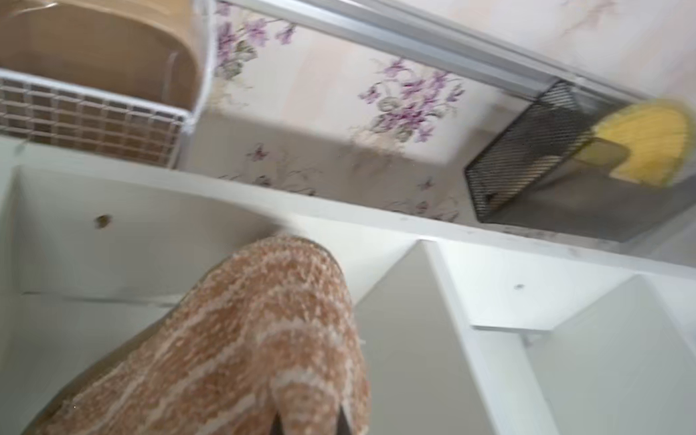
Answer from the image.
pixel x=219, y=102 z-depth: 418 mm.
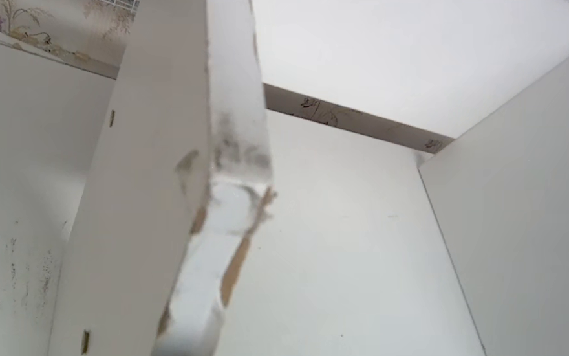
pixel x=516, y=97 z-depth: 247 mm.
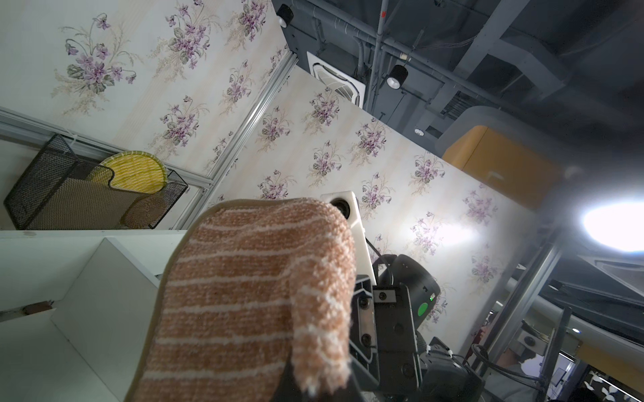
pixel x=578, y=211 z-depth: 642 mm.
